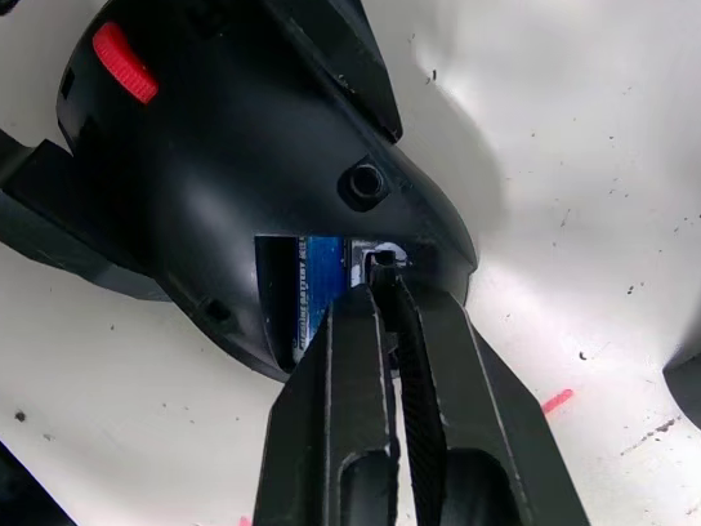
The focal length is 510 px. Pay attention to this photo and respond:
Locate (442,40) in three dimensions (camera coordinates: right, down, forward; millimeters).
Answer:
(20, -49, 112)

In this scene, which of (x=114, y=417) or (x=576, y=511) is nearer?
(x=576, y=511)

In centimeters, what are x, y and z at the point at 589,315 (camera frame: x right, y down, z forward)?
(5.7, 1.2, 12.2)

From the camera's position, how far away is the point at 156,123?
0.10 metres

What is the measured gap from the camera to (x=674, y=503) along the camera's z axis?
0.428 ft

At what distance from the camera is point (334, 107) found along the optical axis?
0.308 feet

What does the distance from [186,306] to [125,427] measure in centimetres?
6.1

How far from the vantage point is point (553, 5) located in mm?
107

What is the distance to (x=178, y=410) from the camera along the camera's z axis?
0.14 m

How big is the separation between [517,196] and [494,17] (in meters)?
0.04

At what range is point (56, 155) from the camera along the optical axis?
105 millimetres

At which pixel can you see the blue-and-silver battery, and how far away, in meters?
(312, 293), 0.109 meters

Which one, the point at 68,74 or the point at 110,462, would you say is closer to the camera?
the point at 68,74

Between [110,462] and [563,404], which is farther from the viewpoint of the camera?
[110,462]

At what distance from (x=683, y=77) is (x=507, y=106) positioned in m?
0.04

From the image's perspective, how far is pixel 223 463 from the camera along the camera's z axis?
0.14m

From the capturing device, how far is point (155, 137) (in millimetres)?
98

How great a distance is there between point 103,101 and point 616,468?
0.15 m
